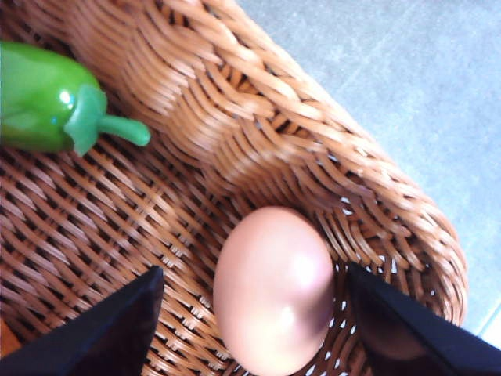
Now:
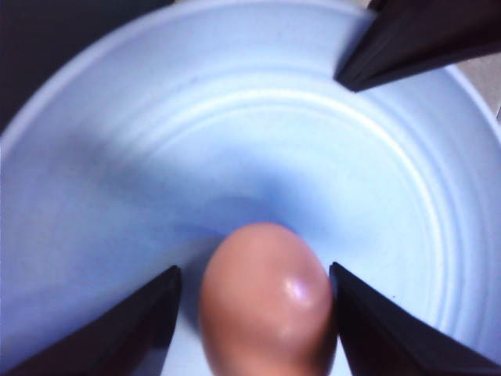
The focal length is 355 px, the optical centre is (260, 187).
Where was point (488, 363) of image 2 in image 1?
on the gripper
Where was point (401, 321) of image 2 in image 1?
on the gripper
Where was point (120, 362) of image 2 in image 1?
on the gripper
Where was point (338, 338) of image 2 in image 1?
on the gripper
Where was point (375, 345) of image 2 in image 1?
on the gripper
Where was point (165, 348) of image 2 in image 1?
on the gripper
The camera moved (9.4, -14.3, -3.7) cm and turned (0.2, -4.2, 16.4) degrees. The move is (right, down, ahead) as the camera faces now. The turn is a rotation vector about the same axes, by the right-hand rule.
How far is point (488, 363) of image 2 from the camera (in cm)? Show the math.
Match in image 1: it moves with the camera, so can't triangulate
Estimated depth ~ 6.9 cm
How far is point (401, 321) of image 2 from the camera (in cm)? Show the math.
Match in image 1: it moves with the camera, so can't triangulate
Estimated depth ~ 8.5 cm
